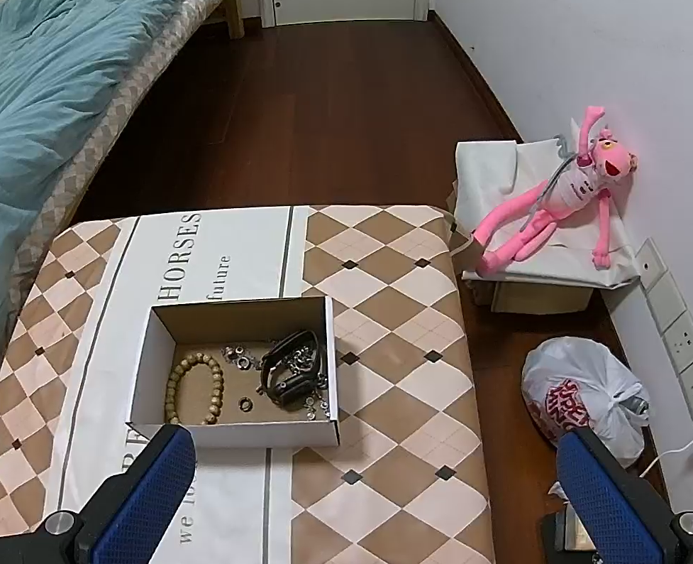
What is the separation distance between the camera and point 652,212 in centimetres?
68.8

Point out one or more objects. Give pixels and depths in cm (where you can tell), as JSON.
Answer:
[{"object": "pink plush toy", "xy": [563, 191], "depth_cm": 83.0}, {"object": "white plastic bag", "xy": [584, 397], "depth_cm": 65.1}, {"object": "wooden bead bracelet", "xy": [196, 388]}, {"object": "silver chain", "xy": [238, 356]}, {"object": "black strap bracelet", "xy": [291, 366]}, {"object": "open cardboard box", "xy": [145, 354], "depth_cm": 37.1}]

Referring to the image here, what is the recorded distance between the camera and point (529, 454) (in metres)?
0.774

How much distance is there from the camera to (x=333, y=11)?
2.145 meters

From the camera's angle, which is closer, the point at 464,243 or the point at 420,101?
the point at 464,243

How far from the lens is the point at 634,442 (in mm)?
661

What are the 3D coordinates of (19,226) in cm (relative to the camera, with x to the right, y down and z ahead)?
(-50.2, -9.2, 52.9)

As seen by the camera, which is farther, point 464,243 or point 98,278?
point 464,243

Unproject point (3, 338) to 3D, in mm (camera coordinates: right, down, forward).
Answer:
(-514, 74, 499)

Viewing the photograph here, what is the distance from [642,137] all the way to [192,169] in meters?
1.288

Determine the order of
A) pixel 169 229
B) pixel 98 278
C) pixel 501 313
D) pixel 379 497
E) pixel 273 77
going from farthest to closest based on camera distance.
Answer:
pixel 273 77
pixel 501 313
pixel 169 229
pixel 98 278
pixel 379 497

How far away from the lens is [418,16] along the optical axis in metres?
2.176

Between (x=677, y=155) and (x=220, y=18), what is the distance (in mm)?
2340

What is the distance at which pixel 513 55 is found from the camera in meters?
1.246

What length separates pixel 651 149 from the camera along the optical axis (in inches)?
25.99

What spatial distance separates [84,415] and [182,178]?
108.7cm

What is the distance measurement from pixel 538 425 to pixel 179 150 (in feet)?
4.614

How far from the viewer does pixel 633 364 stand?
779 millimetres
